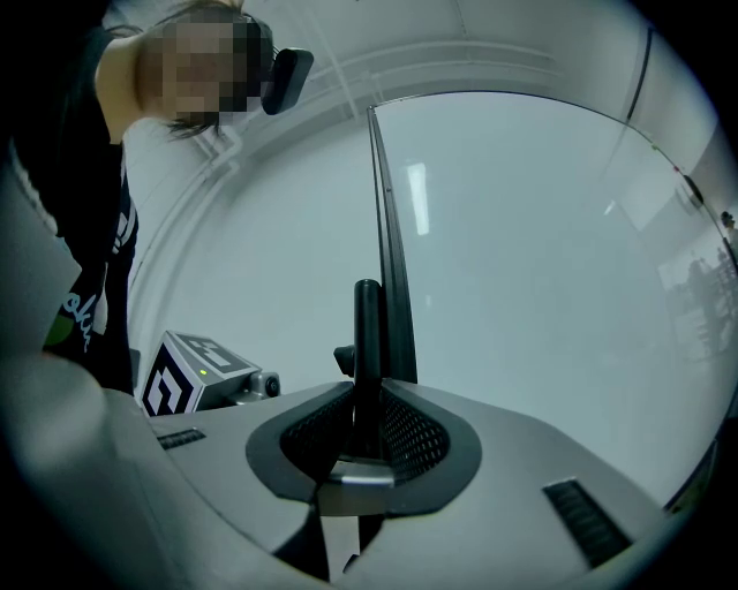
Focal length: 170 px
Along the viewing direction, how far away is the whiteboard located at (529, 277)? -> 37.1 centimeters.
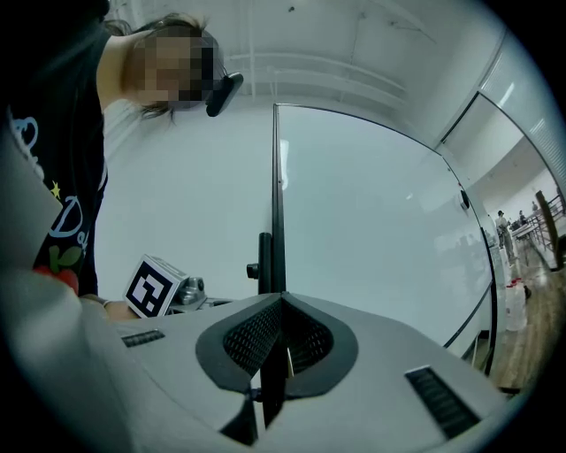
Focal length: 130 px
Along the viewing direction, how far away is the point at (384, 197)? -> 26.9 centimeters.
